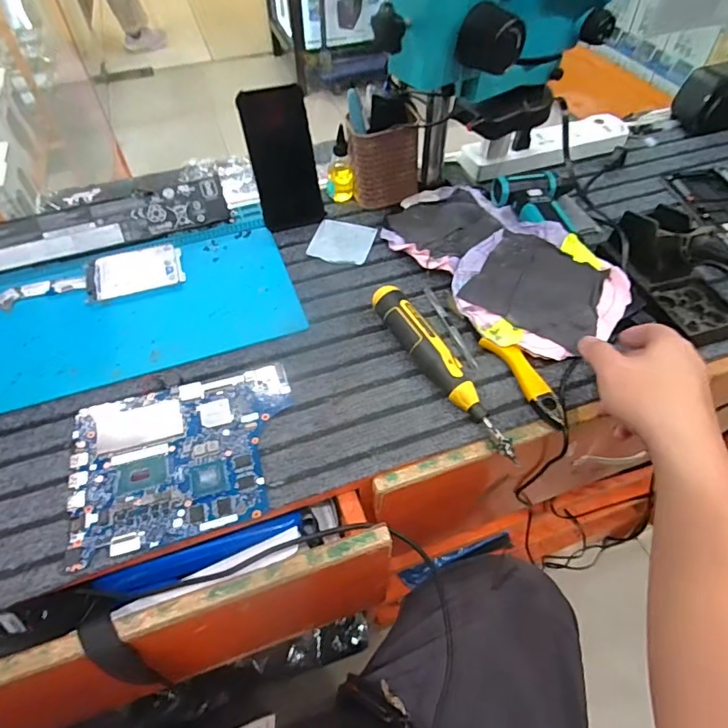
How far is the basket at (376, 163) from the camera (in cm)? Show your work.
Opposite edges: (416, 121), (362, 208)
Real size parallel to the image plane ≈ 13.6 cm
Size in the image = √((416 − 362)² + (208 − 121)²) = 102 px
Focal length ≈ 490 px
Distance from the camera = focal length × real size / size in the image = 490 × 13.6 / 102 = 65.3 cm
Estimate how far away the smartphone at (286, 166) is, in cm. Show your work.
Opposite edges: (266, 87), (296, 228)
Real size parallel to the image plane ≈ 18.1 cm
Size in the image = √((296 − 266)² + (228 − 87)²) = 144 px
Distance from the camera = focal length × real size / size in the image = 490 × 18.1 / 144 = 61.6 cm
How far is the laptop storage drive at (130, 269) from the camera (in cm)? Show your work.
Opposite edges: (88, 282), (181, 262)
Real size parallel to the image plane ≈ 11.5 cm
Size in the image = √((181 − 88)² + (282 − 262)²) = 95 px
Distance from the camera = focal length × real size / size in the image = 490 × 11.5 / 95 = 59.3 cm
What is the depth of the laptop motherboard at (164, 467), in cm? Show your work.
Opposite edges: (70, 455), (290, 403)
Real size parallel to the image plane ≈ 20.8 cm
Size in the image = √((290 − 70)² + (455 − 403)²) = 226 px
Distance from the camera = focal length × real size / size in the image = 490 × 20.8 / 226 = 45.1 cm
